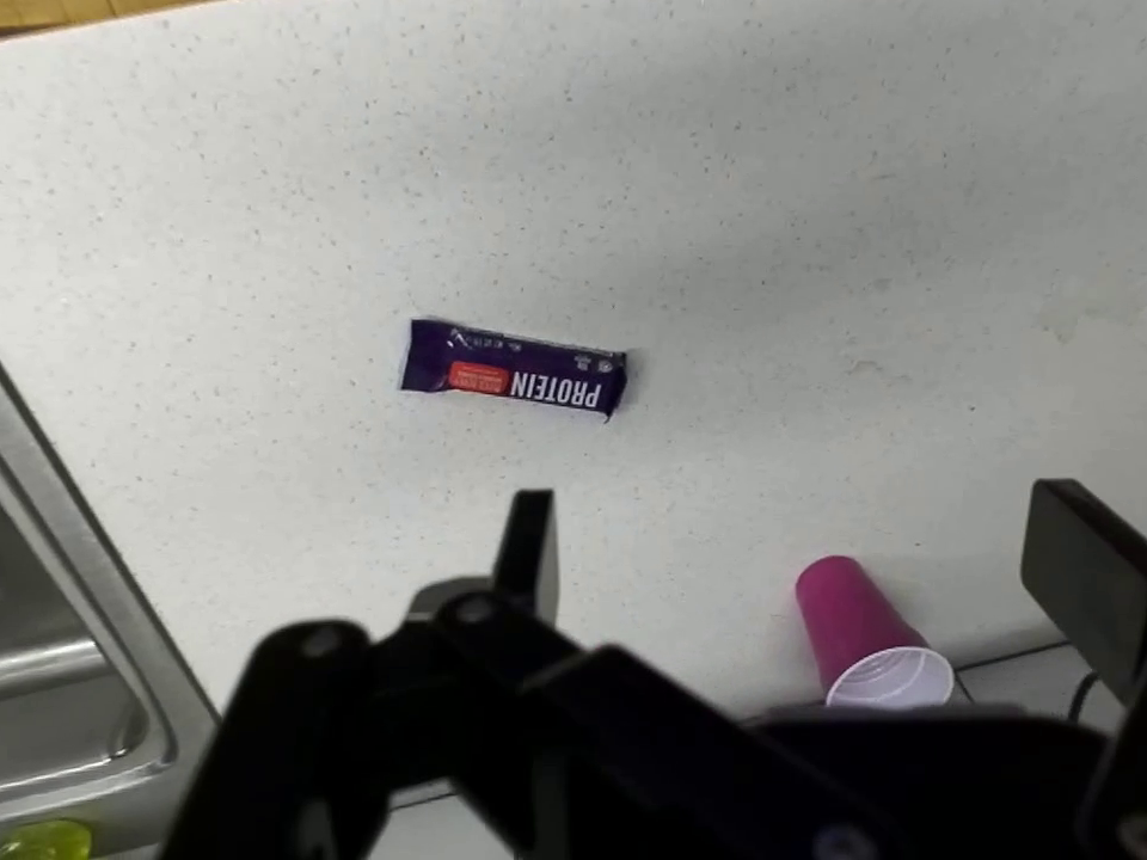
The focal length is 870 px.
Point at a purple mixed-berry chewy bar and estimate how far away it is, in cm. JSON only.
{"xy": [461, 360], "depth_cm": 53.8}
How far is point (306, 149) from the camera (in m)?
0.47
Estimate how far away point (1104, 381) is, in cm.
64.6
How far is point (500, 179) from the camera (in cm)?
49.9
